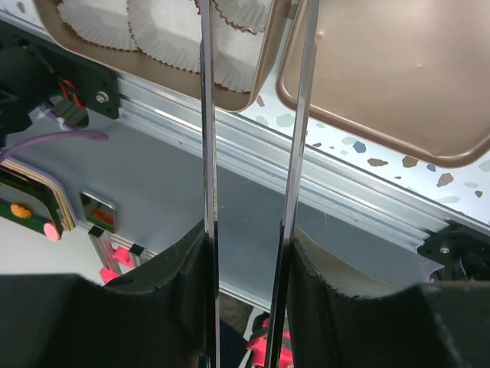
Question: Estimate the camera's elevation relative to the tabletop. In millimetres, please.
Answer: 243 millimetres

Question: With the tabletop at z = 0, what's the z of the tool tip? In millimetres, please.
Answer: 167 millimetres

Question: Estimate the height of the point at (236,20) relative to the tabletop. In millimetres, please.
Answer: 28 millimetres

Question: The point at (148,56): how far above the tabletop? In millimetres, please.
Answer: 24 millimetres

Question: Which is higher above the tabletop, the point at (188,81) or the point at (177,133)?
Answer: the point at (188,81)

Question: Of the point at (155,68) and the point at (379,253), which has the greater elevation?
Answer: the point at (155,68)

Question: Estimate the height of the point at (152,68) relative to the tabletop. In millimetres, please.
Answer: 38 millimetres

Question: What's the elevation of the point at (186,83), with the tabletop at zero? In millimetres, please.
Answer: 42 millimetres

